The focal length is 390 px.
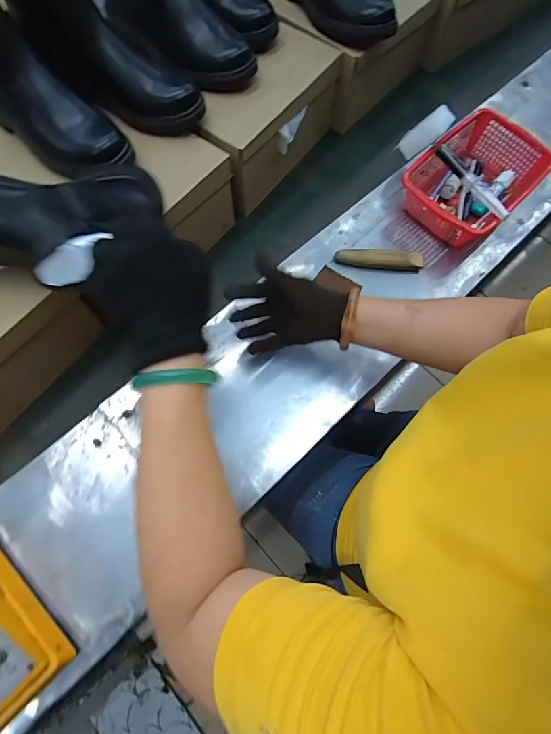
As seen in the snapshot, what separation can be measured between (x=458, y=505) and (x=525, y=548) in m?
0.048

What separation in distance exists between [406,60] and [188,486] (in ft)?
2.707

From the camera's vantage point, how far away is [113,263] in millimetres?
290

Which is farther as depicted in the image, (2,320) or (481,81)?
(481,81)

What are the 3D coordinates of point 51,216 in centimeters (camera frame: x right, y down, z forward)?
(-20.9, -14.0, 36.4)

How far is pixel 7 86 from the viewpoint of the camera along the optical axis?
0.460 meters

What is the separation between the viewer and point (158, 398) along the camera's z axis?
0.995 ft

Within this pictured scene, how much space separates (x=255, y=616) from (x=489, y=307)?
0.355m

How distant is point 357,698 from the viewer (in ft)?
0.524

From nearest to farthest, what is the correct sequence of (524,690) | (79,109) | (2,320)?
(524,690) → (2,320) → (79,109)

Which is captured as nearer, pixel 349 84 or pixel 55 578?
pixel 55 578

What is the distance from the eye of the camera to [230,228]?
0.625 m

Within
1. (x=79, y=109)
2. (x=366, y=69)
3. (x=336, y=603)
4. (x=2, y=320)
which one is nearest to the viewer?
(x=336, y=603)

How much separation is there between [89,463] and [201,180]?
1.303 feet

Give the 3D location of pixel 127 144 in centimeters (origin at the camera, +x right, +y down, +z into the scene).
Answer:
(-18.4, -27.7, 48.4)

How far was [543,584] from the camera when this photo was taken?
17.0 cm

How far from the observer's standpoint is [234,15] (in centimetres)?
55.3

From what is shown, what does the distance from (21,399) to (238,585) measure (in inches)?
15.65

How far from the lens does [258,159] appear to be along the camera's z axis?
57.9 centimetres

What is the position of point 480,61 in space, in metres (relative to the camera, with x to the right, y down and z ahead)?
(0.417, -0.621, 0.785)

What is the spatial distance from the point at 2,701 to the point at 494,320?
1.980 ft

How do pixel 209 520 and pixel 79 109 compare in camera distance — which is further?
pixel 79 109

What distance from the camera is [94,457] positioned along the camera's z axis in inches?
19.21
